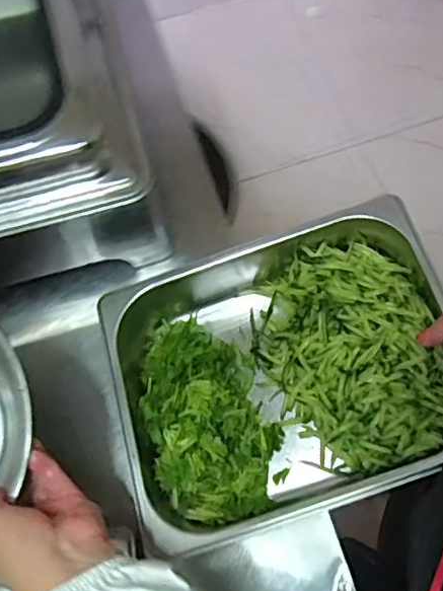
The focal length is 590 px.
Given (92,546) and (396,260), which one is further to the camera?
(396,260)

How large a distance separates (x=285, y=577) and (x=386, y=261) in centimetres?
33.0

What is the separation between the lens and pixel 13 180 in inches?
21.91

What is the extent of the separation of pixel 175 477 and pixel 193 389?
3.29 inches

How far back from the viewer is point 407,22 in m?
1.737

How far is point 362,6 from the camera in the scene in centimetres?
173.3

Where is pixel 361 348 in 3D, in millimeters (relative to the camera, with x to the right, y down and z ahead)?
(133, 49, 540)

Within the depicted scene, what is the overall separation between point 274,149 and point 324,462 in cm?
122.0

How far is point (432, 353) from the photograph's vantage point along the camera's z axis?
52.4cm

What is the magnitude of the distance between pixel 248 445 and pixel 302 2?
5.031 feet

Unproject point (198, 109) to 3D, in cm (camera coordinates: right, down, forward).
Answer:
(-5.4, -49.5, 160.1)

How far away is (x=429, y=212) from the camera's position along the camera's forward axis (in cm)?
149.3

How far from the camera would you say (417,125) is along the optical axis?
1.610m

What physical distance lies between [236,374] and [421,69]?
142.9cm

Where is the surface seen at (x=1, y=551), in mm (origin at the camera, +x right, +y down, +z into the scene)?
(-141, 168, 402)

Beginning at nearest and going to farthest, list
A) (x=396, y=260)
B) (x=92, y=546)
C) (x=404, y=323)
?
(x=92, y=546), (x=404, y=323), (x=396, y=260)

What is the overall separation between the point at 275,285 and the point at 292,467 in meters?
0.186

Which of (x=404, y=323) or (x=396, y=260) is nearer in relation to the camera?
(x=404, y=323)

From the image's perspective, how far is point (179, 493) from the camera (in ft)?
1.774

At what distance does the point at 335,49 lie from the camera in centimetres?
167.7

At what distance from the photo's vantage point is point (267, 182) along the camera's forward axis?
4.955 ft

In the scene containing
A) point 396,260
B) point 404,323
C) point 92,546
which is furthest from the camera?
point 396,260
